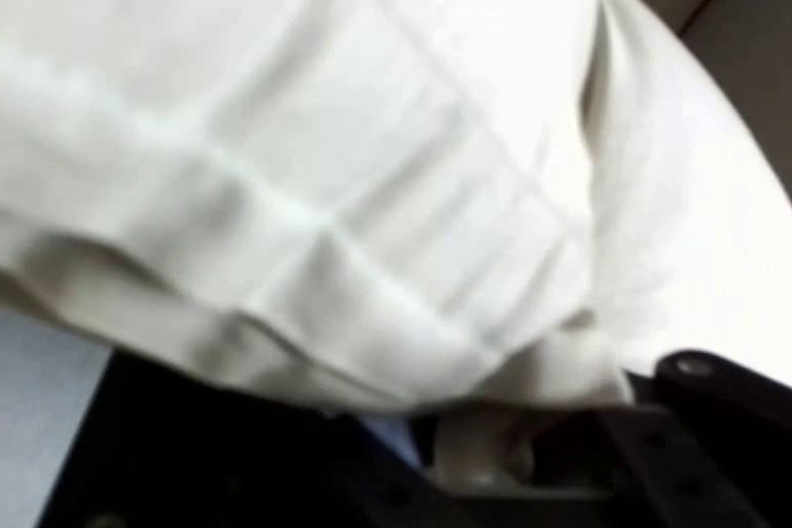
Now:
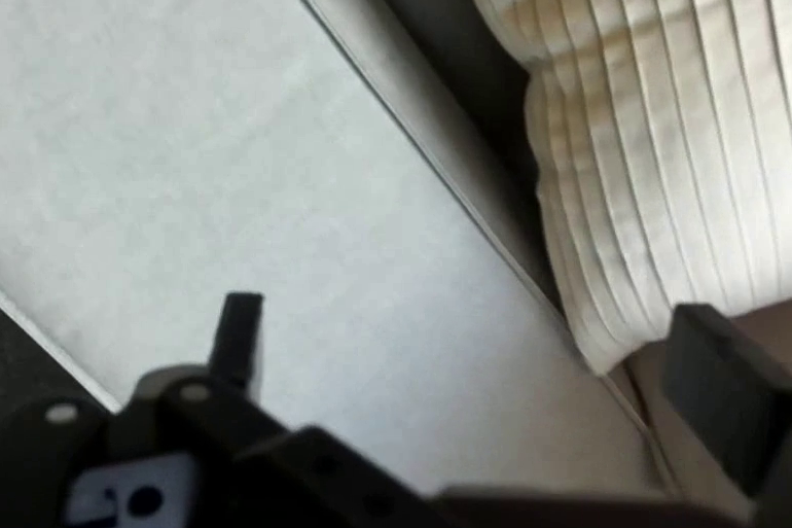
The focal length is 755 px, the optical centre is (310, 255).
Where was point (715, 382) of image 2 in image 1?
on the gripper
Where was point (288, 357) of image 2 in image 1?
hidden
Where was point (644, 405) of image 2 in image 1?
hidden
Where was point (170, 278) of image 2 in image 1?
hidden
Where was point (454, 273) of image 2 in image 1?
hidden
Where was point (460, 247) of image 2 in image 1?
hidden
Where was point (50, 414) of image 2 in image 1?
on the gripper
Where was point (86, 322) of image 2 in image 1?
out of view
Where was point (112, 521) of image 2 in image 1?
on the gripper
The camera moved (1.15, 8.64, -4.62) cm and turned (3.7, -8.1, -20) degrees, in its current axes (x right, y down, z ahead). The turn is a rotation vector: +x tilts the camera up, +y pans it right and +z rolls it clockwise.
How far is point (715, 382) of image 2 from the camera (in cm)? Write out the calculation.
Match in image 1: it moves with the camera, so can't triangulate
Depth ≈ 14.1 cm
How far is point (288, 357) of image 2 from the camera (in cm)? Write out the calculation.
Match in image 1: hidden, so can't triangulate
Depth ≈ 42.3 cm
